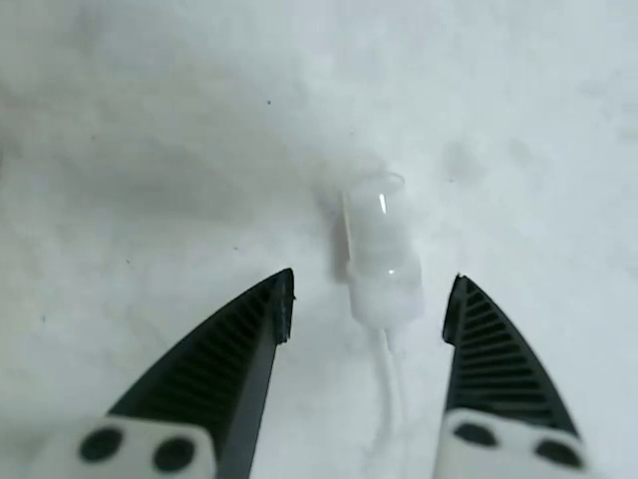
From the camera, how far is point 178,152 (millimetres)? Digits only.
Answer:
129
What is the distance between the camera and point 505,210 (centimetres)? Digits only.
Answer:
13.3
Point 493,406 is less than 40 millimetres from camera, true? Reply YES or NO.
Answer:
NO
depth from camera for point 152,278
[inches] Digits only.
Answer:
5.9
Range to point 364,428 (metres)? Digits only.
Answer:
0.178
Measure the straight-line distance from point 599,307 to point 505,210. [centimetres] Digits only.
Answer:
5.0
